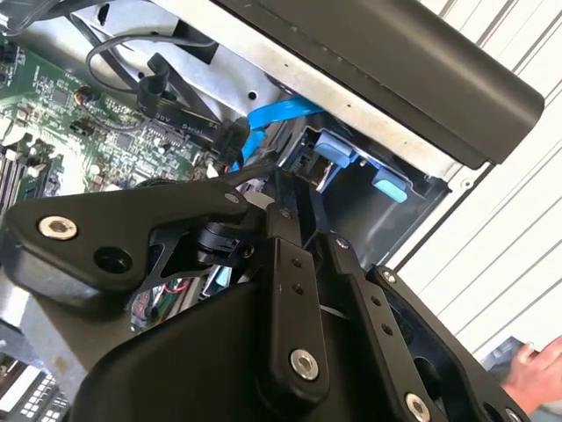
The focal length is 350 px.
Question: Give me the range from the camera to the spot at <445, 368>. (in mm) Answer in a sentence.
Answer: From where the picture was taken, the spot at <445, 368> is about 93 mm away.

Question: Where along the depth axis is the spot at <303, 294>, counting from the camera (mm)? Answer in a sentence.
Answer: The range from the camera to the spot at <303, 294> is 84 mm.

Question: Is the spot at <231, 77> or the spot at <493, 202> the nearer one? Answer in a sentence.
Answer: Of the two, the spot at <231, 77> and the spot at <493, 202>, the one nearest the camera is the spot at <231, 77>.

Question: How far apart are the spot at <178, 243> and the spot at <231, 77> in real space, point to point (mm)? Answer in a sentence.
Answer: Measured in 3D, the distance from the spot at <178, 243> to the spot at <231, 77> is 127 mm.

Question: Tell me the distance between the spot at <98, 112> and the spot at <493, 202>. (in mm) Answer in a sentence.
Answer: The spot at <493, 202> lies at a distance from the spot at <98, 112> of about 365 mm.

